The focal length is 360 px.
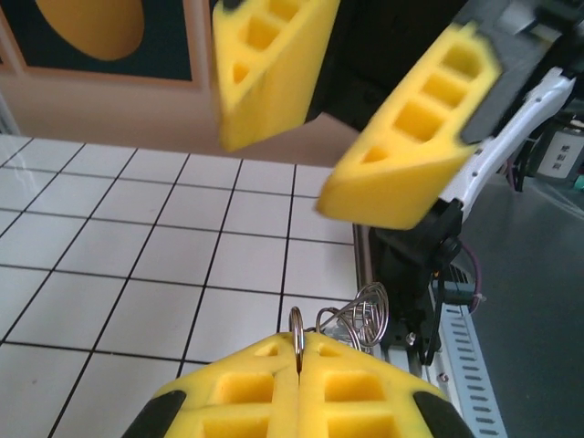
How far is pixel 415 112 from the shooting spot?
9.3cm

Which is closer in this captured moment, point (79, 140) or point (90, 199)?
point (90, 199)

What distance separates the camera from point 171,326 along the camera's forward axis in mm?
420

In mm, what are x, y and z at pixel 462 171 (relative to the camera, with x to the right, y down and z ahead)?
(184, -54, 385)

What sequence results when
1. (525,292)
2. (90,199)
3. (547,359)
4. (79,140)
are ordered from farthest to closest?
(79,140)
(90,199)
(525,292)
(547,359)

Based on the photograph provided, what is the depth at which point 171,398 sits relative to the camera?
0.062 metres

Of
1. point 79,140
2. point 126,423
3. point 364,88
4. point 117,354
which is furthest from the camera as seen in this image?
point 79,140

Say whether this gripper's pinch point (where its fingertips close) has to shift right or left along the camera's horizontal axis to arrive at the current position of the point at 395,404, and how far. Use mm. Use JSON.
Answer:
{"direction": "right", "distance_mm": 16}

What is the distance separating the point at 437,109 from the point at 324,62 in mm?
56

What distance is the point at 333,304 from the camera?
1.497 ft

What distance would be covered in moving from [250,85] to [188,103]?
25.33 inches

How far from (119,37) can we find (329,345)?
0.702 meters

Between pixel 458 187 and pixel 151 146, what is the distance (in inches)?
23.61

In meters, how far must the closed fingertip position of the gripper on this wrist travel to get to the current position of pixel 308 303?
0.369

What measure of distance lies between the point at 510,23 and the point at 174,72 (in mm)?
643

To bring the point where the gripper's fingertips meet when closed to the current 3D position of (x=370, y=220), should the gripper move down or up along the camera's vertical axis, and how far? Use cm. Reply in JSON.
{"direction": "up", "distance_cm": 3.4}

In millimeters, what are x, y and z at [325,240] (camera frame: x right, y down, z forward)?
(52, 29, 537)

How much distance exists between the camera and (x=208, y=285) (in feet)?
1.526

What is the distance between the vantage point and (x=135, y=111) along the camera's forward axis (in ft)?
2.295

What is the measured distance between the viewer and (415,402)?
0.198 ft

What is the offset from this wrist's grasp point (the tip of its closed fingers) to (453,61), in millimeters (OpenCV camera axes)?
(45, -79, 7)

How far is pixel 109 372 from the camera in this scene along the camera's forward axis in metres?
0.376

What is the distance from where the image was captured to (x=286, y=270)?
1.612 ft

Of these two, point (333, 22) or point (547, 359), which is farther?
point (547, 359)

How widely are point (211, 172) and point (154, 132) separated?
18.2 cm

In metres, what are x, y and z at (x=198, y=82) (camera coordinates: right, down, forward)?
(-0.167, -0.252, 0.654)

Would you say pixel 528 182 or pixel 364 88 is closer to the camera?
pixel 364 88
